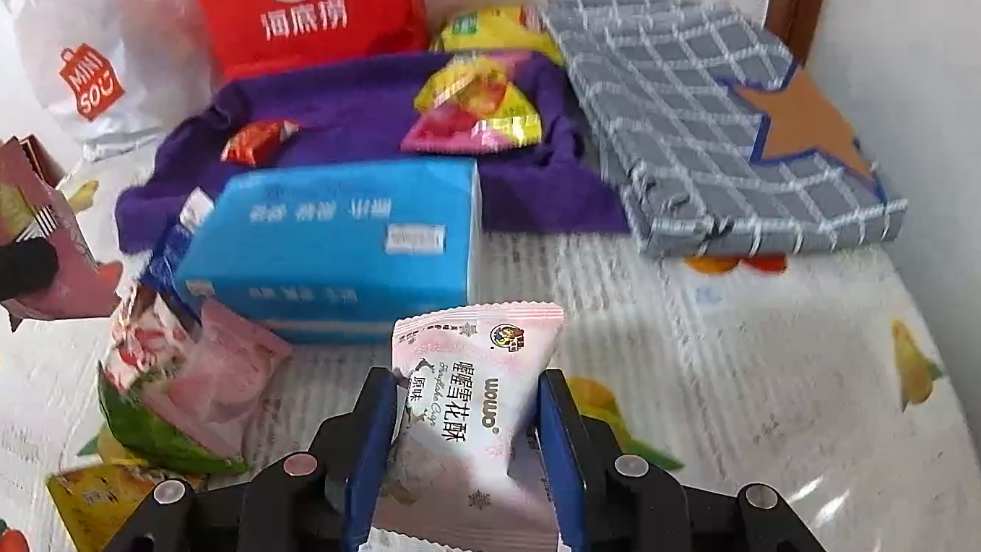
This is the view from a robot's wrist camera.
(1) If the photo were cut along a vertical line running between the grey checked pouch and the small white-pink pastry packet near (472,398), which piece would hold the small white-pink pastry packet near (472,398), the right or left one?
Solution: Left
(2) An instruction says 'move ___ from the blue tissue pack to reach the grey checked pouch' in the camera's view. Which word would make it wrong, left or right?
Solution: Left
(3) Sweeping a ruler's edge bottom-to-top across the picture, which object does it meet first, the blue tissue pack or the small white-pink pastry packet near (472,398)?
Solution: The small white-pink pastry packet
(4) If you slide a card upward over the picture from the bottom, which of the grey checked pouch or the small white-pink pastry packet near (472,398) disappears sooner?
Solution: The small white-pink pastry packet
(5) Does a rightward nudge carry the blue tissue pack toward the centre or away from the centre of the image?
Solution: Toward the centre
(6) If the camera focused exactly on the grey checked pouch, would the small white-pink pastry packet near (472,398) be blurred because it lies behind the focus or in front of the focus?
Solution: In front of the focus
